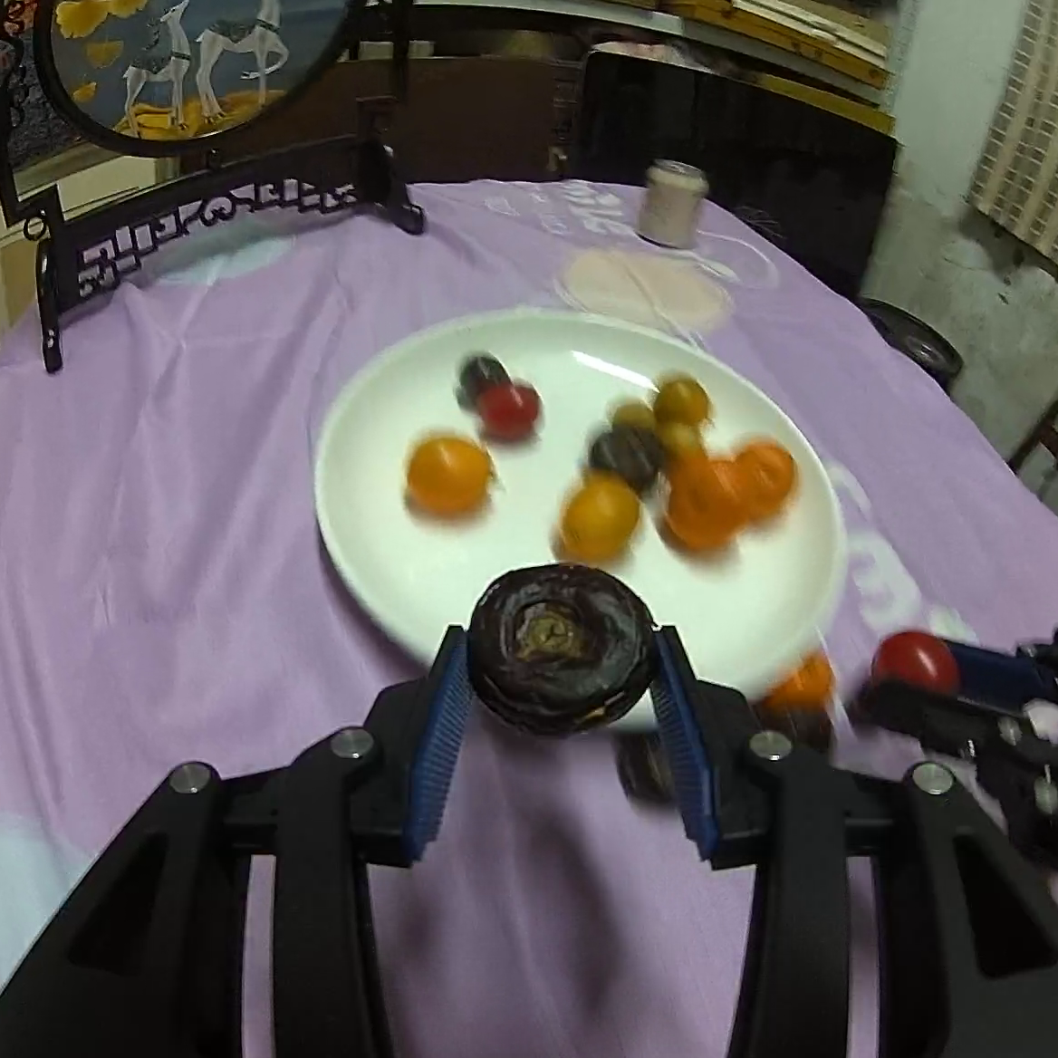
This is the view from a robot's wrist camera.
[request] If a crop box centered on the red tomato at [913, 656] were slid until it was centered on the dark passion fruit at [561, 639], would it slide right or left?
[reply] Left.
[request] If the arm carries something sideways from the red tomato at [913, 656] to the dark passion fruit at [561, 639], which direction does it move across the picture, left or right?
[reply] Left.
